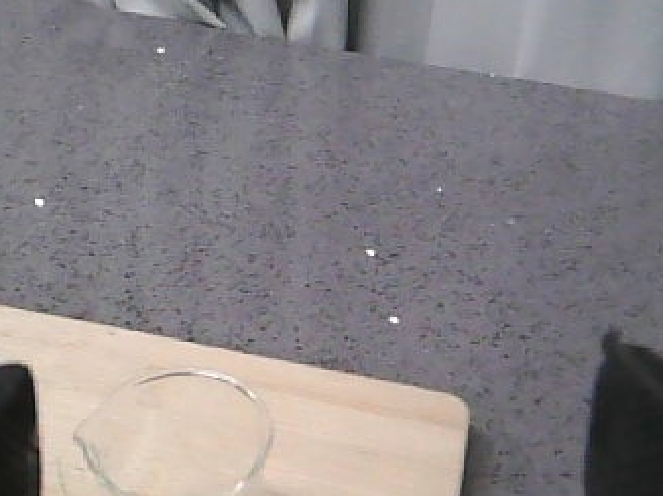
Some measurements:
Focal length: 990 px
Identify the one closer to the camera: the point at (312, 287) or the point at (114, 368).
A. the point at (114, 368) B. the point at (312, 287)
A.
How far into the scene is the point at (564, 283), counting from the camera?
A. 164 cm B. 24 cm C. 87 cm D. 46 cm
D.
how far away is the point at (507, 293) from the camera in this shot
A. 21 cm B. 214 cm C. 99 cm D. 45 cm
D.
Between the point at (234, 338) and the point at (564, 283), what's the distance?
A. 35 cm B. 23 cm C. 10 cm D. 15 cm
D.
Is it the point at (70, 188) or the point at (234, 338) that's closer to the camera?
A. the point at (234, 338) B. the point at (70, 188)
A.
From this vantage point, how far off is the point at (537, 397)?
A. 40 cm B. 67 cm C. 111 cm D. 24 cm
A.
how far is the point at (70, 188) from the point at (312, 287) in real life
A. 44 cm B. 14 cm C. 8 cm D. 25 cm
B.
